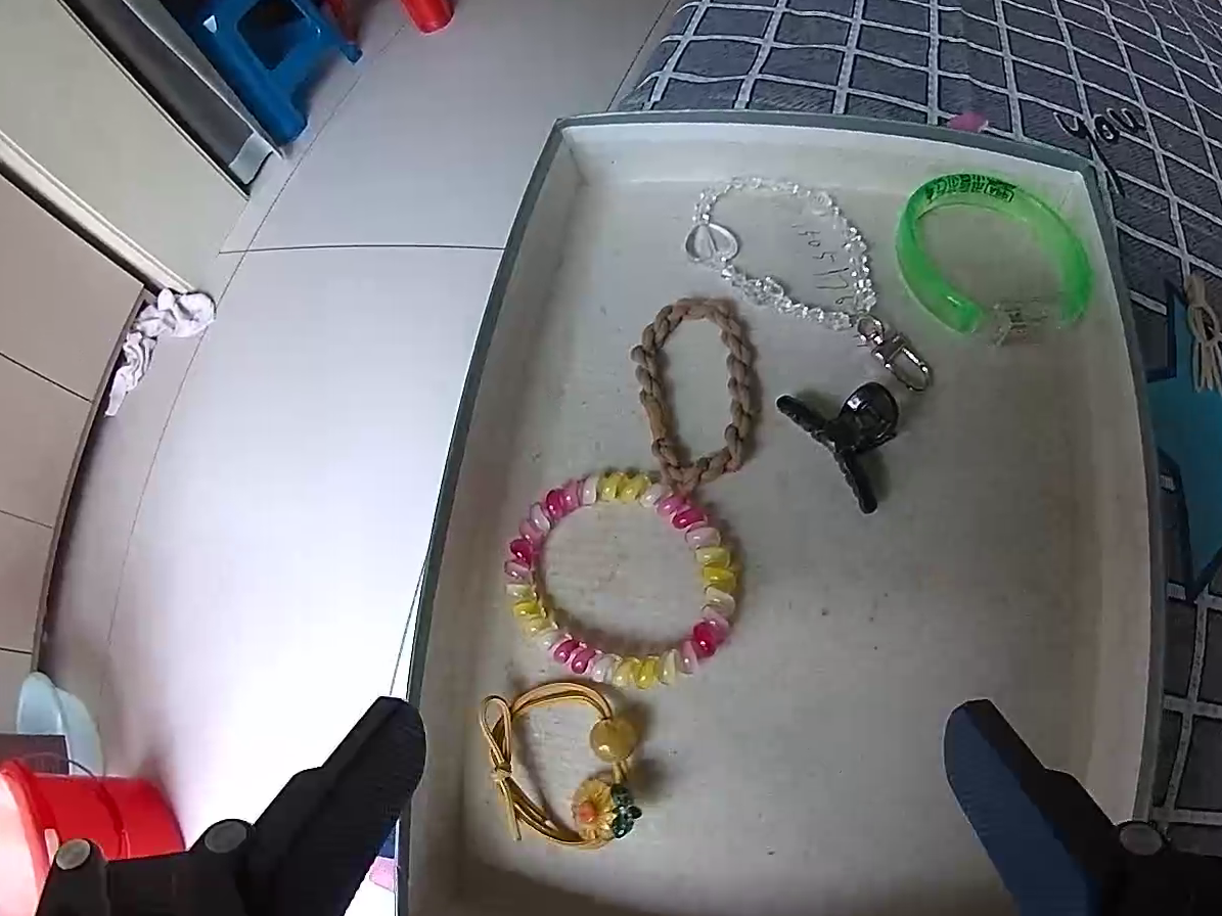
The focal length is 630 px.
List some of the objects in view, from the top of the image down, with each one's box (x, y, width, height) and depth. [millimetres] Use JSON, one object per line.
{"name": "green plastic bracelet", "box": [896, 173, 196, 168], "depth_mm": 186}
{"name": "clear beaded bracelet", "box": [683, 176, 250, 217], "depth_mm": 216}
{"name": "brown braided hair tie", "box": [630, 299, 126, 196], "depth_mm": 189}
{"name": "black hair clip", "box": [775, 382, 124, 132], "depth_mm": 179}
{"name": "colorful beaded bracelet", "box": [504, 471, 234, 218], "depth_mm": 181}
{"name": "yellow hair tie", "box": [479, 681, 162, 168], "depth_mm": 167}

